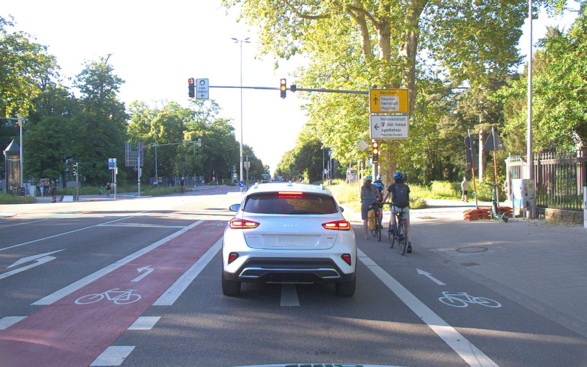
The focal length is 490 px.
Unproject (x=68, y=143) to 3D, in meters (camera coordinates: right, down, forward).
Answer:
(-30.08, -4.58, 64.51)

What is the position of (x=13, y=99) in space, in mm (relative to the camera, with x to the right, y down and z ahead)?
(-12224, -3333, 21202)

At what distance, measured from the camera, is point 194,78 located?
22.4 metres

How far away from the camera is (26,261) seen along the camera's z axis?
930 centimetres

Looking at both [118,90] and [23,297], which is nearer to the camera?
[23,297]

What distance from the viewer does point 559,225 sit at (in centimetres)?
1348

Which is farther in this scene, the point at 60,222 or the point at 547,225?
the point at 60,222

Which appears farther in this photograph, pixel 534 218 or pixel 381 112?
pixel 381 112

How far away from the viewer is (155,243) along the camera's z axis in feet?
39.4

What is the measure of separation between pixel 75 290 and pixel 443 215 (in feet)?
50.2

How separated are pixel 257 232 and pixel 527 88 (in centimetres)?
1497

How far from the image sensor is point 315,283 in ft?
20.2

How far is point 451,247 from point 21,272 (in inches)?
348

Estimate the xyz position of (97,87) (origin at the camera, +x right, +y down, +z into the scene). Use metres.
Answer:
(-25.33, -11.24, 62.30)

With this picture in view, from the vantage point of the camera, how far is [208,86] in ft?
74.0

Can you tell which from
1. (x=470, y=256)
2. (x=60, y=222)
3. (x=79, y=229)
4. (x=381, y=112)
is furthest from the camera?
(x=381, y=112)

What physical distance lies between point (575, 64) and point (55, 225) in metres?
18.6

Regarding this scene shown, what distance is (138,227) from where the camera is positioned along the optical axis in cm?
1590

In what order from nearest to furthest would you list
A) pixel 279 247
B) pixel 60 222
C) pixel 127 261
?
pixel 279 247 < pixel 127 261 < pixel 60 222

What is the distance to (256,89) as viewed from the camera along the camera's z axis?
22.6 m

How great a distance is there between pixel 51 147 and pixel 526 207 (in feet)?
189

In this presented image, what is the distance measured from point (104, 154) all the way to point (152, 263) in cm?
5770

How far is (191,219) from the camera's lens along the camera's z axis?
19.4 meters
